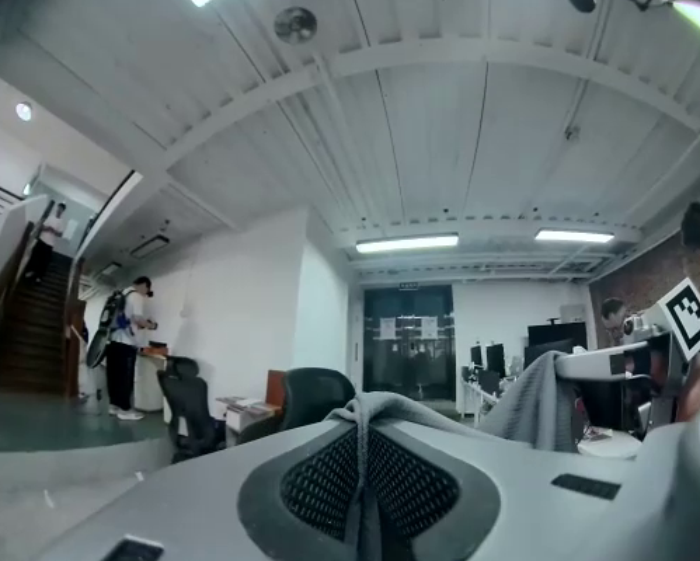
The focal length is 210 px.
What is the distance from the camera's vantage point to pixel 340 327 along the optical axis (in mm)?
3113

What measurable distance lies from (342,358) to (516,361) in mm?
2342

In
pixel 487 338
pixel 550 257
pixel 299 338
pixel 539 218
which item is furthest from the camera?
pixel 487 338

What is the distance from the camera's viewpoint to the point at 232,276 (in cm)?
250.8

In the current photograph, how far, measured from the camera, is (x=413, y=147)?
5.743ft

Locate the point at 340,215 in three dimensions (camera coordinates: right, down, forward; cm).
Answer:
(-13.1, -85.8, 276.3)

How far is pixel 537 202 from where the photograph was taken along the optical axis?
2.058 metres

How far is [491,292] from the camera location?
12.870ft

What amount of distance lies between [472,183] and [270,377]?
114.62 inches

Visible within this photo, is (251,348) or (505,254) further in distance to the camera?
(505,254)

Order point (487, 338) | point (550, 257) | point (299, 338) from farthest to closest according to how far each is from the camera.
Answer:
1. point (487, 338)
2. point (550, 257)
3. point (299, 338)

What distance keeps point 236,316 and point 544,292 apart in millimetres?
5651

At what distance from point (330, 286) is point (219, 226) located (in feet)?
6.322

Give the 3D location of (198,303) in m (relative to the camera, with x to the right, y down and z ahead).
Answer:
(-2.088, 0.263, 2.584)

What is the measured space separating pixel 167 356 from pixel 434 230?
10.573 ft

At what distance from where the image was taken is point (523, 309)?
3.583 metres

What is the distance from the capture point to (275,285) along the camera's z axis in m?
2.236

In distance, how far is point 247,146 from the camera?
174.9cm

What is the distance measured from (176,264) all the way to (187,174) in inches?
74.20

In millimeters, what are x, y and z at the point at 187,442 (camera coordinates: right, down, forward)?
(-1386, 1278, 1202)

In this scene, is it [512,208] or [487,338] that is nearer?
[512,208]

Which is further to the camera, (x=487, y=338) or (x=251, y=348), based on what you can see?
(x=487, y=338)

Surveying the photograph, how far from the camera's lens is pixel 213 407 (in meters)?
1.979
